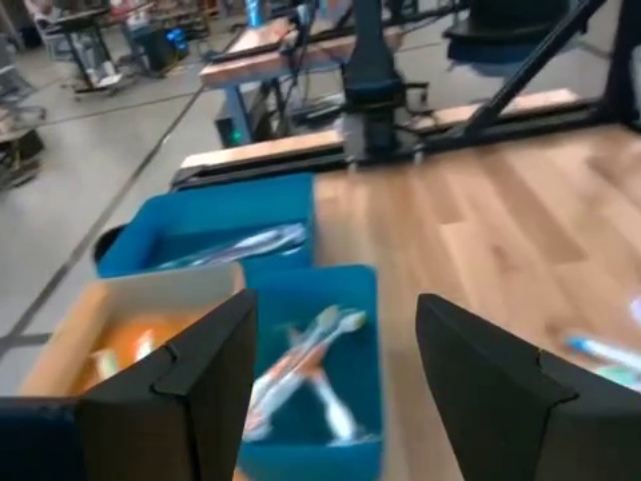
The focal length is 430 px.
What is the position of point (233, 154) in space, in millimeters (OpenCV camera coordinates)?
(-177, -174, 867)

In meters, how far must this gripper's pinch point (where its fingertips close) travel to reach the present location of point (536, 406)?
0.054

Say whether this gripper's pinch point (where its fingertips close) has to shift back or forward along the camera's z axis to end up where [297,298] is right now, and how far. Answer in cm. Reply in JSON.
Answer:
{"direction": "forward", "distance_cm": 33.1}

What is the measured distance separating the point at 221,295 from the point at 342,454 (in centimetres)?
24.2

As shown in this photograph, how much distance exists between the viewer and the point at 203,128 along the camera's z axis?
12.810 ft

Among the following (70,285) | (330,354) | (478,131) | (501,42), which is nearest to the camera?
(330,354)

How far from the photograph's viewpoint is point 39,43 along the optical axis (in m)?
5.541

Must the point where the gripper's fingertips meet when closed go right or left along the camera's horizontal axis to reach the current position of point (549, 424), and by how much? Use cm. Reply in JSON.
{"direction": "right", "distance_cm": 2.6}

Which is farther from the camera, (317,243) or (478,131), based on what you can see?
(478,131)

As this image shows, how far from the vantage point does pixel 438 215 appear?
57.8 cm

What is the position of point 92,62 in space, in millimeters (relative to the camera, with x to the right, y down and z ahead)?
(-3013, -2360, 5553)

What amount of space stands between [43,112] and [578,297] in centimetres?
638.3

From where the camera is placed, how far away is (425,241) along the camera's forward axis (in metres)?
0.537

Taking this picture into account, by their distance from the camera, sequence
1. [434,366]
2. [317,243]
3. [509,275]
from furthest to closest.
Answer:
[317,243]
[509,275]
[434,366]

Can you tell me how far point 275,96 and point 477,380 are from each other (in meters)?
2.852

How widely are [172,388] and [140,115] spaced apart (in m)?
5.251

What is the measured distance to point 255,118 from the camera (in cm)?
203.5

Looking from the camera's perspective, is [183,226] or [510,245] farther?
[183,226]

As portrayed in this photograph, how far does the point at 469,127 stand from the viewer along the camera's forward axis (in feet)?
2.305

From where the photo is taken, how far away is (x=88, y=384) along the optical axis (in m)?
0.427

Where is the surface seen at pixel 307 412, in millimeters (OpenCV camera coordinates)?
(-10, 129, 323)

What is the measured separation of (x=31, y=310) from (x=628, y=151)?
7.912 feet

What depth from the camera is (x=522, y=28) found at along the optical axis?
1870 millimetres

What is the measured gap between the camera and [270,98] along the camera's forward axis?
9.154 ft

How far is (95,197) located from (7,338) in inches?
55.97

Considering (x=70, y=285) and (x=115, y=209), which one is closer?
(x=70, y=285)

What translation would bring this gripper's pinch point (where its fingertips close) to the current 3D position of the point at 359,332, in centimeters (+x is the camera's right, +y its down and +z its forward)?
(3.3, 6.8, 30.9)
